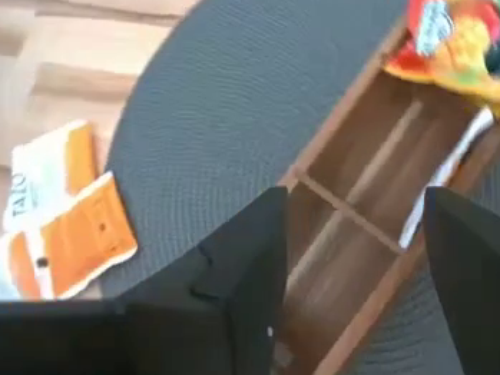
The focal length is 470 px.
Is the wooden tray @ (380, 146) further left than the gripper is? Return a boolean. false
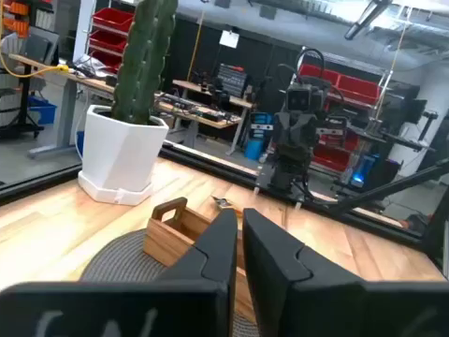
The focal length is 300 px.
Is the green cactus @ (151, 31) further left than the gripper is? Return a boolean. true
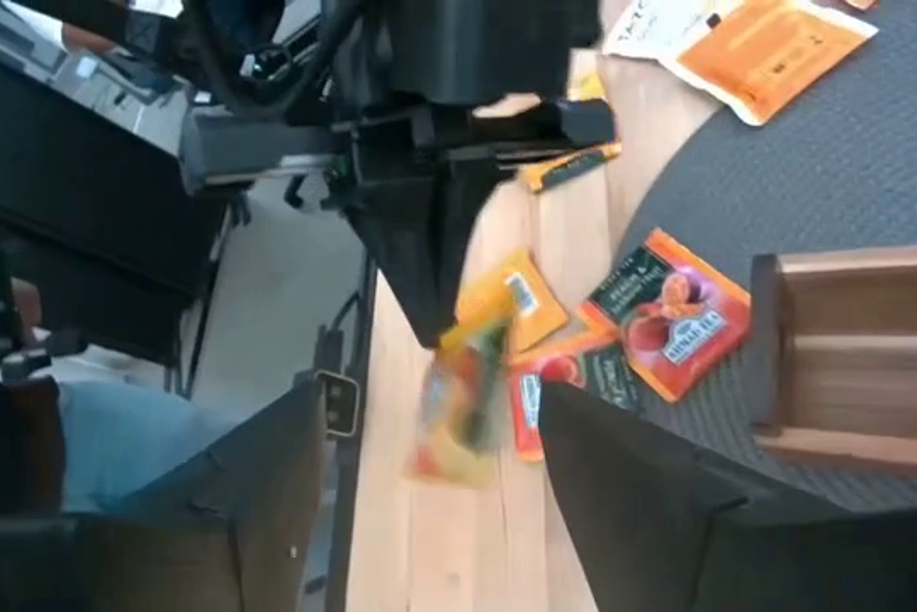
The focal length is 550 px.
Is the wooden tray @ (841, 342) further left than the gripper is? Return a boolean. false
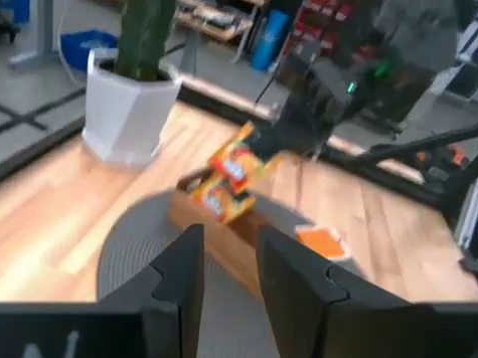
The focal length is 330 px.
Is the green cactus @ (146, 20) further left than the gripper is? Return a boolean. true
